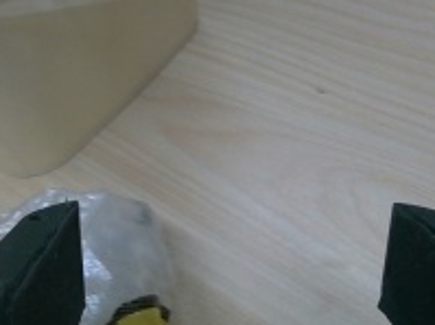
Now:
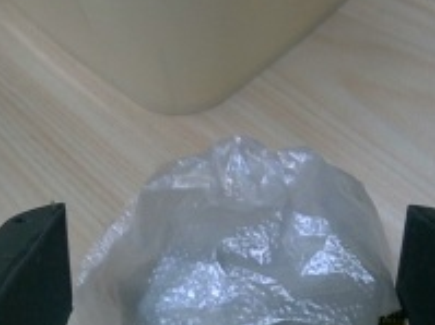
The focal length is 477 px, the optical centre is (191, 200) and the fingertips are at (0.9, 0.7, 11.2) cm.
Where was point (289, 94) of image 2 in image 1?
[121, 147]
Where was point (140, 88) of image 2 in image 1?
out of view
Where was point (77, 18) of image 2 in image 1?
out of view
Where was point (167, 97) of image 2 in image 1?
[19, 164]
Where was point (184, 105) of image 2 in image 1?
[36, 168]
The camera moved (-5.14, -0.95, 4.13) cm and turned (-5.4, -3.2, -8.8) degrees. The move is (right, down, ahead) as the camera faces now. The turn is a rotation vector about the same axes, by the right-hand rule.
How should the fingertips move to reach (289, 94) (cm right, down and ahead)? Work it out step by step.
Match in image 1: (121, 147)
Lens distortion: small
Without the rotation = (121, 147) rotated by (5.4, 3.2, 8.8) degrees = (160, 93)
Disparity in x = 160 - 289 = -129 px
Pixels from centre = 160 - 191 = -31 px
Depth = (focal length · move right - pixels from centre · move ahead) / disparity = (477 · (-5.14) - (-31) · 4.13) / (-129) = (-2451.78 - (-128.03)) / (-129) = -2323.75 / (-129) = 18.0 cm
Right of the camera = (x - centre x) · depth / focal length = (289 - 191) · 18.0 / 477 = 3.7 cm
Down from the camera = (y - centre y) · depth / focal length = (94 - 200) · 18.0 / 477 = -4.0 cm
Offset = (right, down, depth) - fingertips = (3.7, -4.0, 18.0) - (0.9, 0.7, 11.2) = (2.8, -4.7, 6.8) cm
Between the fingers? no
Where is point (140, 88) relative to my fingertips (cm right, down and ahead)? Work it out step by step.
Match in image 1: out of view, so can't triangulate
Depth ≈ 17.3 cm
Right of the camera = (x - centre x) · depth / focal length = (140 - 191) · 17.3 / 477 = -1.8 cm
Down from the camera = (y - centre y) · depth / focal length = (88 - 200) · 17.3 / 477 = -4.1 cm
Offset = (right, down, depth) - fingertips = (-1.8, -4.1, 17.3) - (0.9, 0.7, 11.2) = (-2.7, -4.8, 6.1) cm
Between the fingers? no
